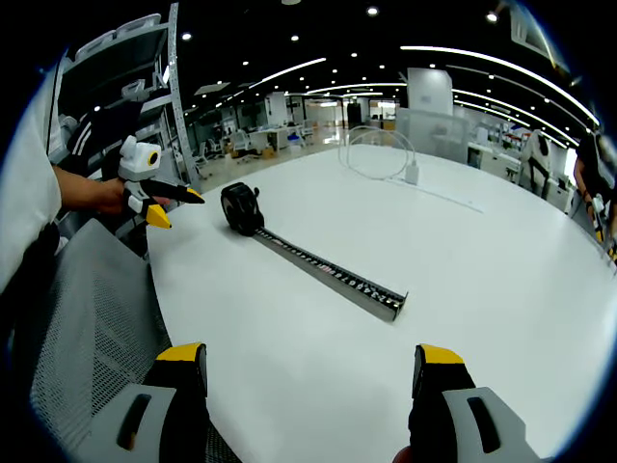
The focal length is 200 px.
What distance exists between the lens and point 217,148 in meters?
4.689

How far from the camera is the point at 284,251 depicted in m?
0.293

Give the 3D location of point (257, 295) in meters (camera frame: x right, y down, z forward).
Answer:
(-0.063, 0.060, 0.231)

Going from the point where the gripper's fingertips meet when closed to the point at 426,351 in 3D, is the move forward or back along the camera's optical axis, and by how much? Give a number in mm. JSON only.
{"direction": "back", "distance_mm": 34}

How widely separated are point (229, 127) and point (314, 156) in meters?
5.495

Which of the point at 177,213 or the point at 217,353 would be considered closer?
the point at 217,353

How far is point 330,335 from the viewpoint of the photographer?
181mm

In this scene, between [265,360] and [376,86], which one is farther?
[376,86]

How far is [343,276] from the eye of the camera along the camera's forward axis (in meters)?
0.230

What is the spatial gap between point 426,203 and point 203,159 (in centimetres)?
536.0

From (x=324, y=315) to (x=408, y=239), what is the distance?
0.588ft

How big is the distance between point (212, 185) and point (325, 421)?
3.682 meters

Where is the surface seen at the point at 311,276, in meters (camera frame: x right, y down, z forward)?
(0.000, 0.038, 0.248)

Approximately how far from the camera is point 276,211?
1.322 ft

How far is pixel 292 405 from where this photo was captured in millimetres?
127

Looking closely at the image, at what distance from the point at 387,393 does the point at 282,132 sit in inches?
201.15

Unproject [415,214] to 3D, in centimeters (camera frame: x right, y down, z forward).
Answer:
(19.4, -5.7, 34.5)

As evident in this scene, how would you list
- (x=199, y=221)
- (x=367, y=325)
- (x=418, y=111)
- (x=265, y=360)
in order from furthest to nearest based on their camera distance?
(x=418, y=111), (x=199, y=221), (x=367, y=325), (x=265, y=360)

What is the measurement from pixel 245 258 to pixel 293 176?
0.380m

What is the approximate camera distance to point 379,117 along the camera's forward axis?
4838 millimetres

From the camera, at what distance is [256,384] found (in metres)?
0.144

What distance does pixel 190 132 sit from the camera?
4.281 metres

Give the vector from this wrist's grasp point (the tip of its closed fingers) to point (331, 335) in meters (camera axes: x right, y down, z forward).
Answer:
(0.015, 0.024, 0.056)

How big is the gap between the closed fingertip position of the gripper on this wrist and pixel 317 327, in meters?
0.067

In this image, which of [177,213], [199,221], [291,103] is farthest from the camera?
[291,103]

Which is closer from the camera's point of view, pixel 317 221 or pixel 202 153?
pixel 317 221

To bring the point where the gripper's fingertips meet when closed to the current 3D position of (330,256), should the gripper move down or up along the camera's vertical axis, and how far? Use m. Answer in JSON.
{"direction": "up", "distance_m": 0.047}
